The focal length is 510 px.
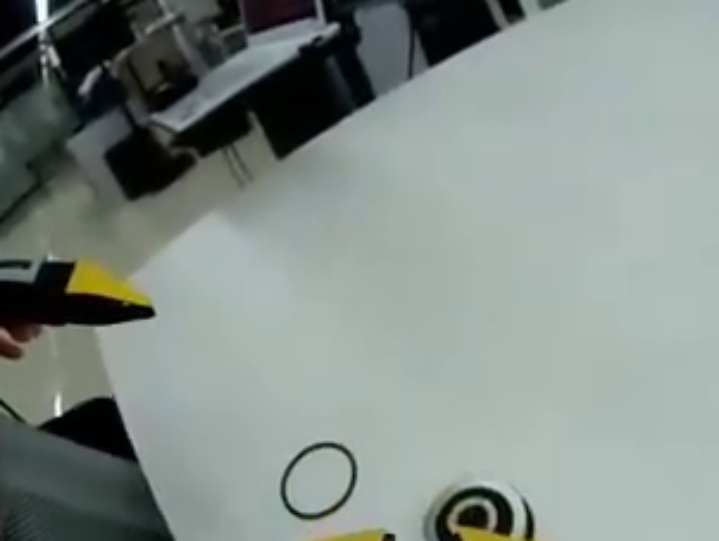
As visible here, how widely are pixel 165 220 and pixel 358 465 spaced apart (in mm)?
2834

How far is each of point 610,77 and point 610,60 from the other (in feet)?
0.20

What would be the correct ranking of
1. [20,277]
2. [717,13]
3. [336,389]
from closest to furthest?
1. [20,277]
2. [336,389]
3. [717,13]

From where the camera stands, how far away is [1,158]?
3.94m

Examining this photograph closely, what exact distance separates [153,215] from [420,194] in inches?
113.71

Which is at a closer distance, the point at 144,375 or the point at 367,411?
the point at 367,411

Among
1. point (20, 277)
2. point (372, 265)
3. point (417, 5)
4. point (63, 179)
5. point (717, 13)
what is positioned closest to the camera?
point (20, 277)

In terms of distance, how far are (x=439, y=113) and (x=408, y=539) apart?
18.57 inches

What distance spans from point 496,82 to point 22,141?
499.2 cm

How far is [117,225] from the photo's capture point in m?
3.13

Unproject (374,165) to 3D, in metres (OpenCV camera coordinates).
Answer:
(0.015, -0.106, 0.505)

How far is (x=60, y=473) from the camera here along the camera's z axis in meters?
0.26

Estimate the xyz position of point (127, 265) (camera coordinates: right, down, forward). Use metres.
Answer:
(-1.269, -0.031, 2.539)

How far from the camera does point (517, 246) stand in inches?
12.71

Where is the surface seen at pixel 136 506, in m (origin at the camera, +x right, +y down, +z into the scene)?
(-0.156, 0.157, 0.292)

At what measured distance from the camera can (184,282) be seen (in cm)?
47.4

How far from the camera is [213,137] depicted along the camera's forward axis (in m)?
3.27

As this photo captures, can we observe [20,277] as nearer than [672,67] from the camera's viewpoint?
Yes

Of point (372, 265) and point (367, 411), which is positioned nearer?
point (367, 411)

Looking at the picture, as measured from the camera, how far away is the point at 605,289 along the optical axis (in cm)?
26.3

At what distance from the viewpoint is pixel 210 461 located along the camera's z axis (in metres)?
0.28

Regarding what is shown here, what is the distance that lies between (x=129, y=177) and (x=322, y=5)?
10.672ft

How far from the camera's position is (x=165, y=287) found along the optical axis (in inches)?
19.15
